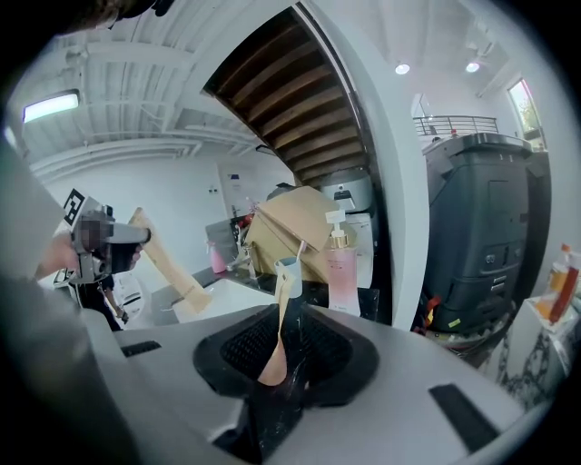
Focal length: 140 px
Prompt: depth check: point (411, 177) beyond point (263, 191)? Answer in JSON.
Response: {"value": false}

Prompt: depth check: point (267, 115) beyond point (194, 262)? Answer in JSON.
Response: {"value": false}

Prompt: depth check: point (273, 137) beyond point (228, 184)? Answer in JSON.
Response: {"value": false}

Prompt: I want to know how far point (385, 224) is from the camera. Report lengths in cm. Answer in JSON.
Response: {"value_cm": 159}

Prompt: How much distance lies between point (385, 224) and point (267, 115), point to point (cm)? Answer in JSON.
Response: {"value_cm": 208}

